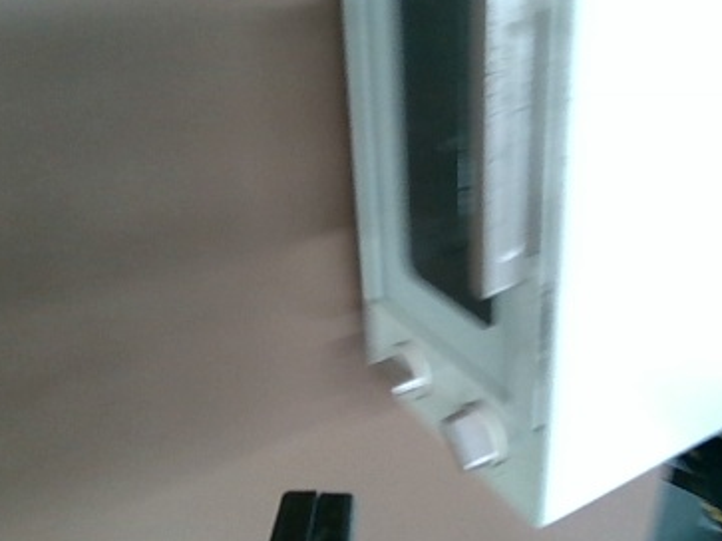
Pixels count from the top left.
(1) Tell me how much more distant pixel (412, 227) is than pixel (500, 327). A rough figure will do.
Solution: approx. 0.06 meters
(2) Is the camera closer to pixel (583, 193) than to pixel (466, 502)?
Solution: yes
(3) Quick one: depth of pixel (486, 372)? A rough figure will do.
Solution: approx. 0.41 meters
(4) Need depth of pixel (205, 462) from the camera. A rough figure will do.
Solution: approx. 0.53 meters
